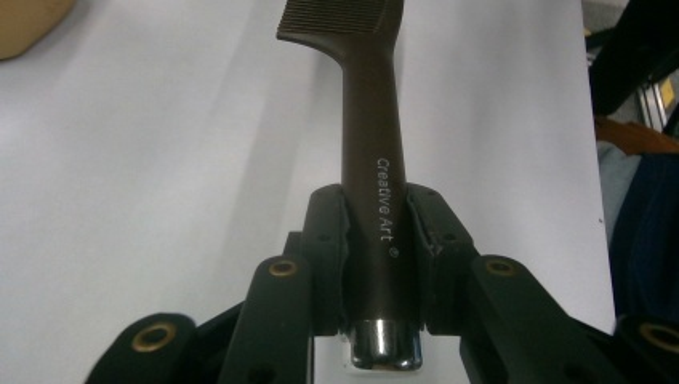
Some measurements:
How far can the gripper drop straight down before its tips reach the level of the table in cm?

To bring its tips level with the table, the hand must descend 4.8 cm.

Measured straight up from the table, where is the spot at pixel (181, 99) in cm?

The spot at pixel (181, 99) is 0.0 cm above the table.

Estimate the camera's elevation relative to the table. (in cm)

The lens's height over the table is 15.2 cm.

